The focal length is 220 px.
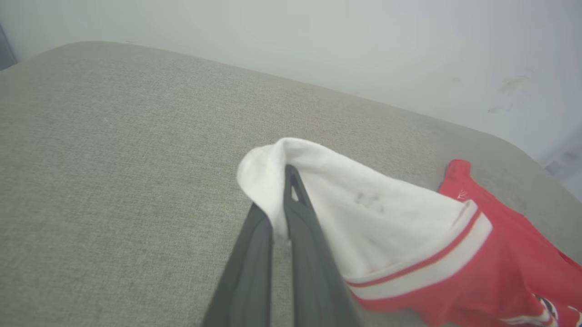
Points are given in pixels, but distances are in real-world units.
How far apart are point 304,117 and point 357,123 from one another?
3.80 inches

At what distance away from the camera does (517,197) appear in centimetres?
33.9

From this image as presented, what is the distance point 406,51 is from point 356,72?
140 mm

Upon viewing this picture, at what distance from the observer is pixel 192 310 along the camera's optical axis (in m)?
0.147

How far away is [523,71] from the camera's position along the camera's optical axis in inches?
24.61

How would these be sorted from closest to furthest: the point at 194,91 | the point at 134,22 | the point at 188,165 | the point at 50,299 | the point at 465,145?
the point at 50,299 → the point at 188,165 → the point at 194,91 → the point at 465,145 → the point at 134,22

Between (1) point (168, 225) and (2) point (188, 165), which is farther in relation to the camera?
(2) point (188, 165)

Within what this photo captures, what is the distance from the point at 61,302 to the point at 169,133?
16.4 cm

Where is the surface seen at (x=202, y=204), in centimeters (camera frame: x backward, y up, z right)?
(-19.5, -4.2, -7.6)

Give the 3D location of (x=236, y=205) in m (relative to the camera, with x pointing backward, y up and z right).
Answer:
(-0.202, -0.045, -0.048)

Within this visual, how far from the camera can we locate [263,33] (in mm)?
552

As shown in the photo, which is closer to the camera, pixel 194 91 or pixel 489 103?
pixel 194 91

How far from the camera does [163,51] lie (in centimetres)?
42.1

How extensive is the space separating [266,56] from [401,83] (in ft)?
1.312

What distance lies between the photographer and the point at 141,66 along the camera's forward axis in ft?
1.118

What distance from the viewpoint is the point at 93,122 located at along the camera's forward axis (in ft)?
0.749

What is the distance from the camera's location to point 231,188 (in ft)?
0.698
